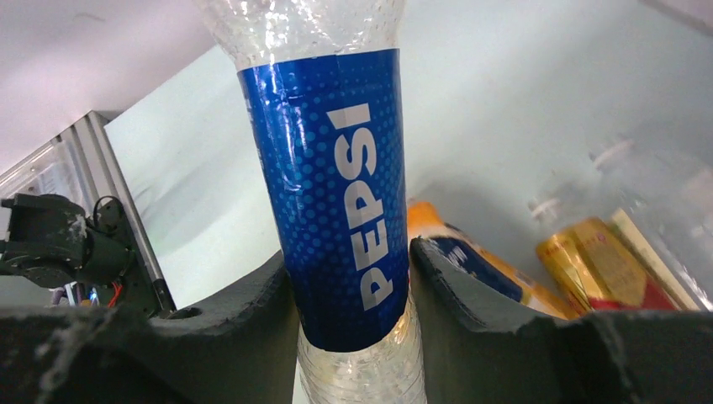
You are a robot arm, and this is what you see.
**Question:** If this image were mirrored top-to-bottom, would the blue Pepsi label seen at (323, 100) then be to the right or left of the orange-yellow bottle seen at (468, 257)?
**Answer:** Left

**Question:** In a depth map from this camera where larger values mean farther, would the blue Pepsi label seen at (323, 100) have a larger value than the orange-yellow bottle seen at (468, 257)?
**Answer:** No

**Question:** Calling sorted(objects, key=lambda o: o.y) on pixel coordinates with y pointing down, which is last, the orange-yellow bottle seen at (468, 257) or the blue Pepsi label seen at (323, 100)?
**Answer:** The orange-yellow bottle

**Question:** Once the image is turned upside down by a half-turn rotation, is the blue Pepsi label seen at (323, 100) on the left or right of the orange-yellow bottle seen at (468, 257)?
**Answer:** Right

